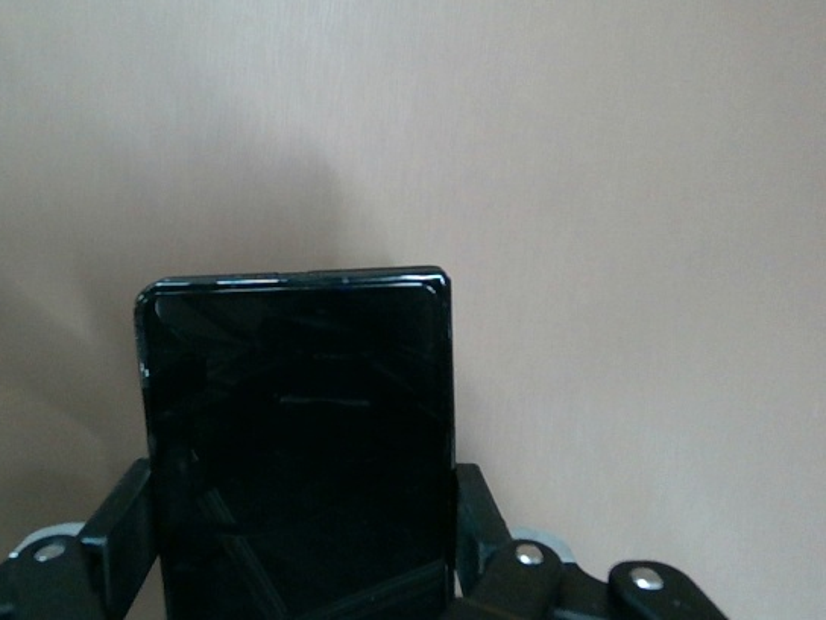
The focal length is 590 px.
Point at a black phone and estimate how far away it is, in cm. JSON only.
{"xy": [301, 411], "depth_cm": 13.0}
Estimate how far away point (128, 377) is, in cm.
17.3
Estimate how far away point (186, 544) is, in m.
0.135
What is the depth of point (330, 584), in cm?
13.5
